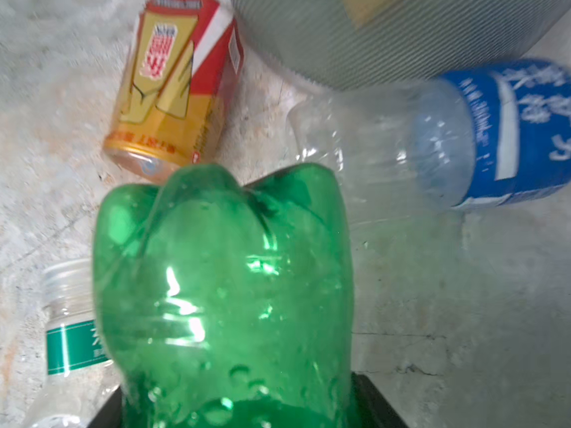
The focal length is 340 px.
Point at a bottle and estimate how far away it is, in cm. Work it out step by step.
Location: (485, 136)
Opposite edges: (464, 70), (487, 205)
Size in pixels = √((487 - 464)² + (205 - 70)²) = 137 px
Real size ≈ 5.8 cm
Distance = focal length × real size / size in pixels = 340 × 5.8 / 137 = 14.4 cm
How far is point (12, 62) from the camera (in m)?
0.264
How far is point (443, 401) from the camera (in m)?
0.171
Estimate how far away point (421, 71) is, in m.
0.171
